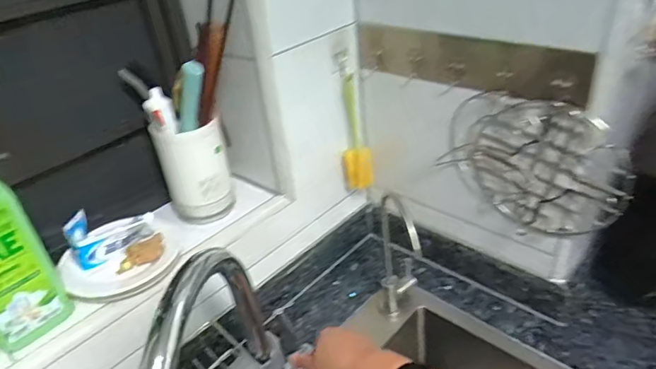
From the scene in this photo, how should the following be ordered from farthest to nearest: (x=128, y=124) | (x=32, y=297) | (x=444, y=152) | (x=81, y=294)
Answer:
(x=444, y=152) → (x=128, y=124) → (x=81, y=294) → (x=32, y=297)

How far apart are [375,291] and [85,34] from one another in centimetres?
58.3

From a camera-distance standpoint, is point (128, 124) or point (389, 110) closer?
point (128, 124)

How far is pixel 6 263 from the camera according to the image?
0.500 metres

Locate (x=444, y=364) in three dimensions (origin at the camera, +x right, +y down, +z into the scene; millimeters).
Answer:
(196, 303, 802)

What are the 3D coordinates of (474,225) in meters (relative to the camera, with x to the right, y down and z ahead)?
(0.243, 0.067, 0.787)

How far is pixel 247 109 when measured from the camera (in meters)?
0.726

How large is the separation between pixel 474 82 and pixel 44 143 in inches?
23.75

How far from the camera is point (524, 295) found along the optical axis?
758 mm

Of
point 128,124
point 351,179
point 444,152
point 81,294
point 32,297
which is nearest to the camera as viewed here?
point 32,297

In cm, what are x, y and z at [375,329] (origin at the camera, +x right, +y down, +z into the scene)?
(8.0, 24.2, 79.6)

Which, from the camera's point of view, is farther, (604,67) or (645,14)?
(604,67)

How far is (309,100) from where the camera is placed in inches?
30.11

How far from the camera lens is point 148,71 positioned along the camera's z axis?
680 mm

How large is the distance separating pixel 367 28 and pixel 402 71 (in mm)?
102

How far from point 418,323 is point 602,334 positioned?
0.905ft

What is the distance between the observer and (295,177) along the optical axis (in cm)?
80.1

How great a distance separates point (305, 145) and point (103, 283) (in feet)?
1.195

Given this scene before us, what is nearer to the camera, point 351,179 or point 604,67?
point 604,67

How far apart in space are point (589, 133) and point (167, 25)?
0.586 meters

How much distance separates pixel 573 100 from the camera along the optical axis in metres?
0.590

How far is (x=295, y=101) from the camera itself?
0.757 metres

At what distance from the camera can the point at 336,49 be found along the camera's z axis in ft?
2.574
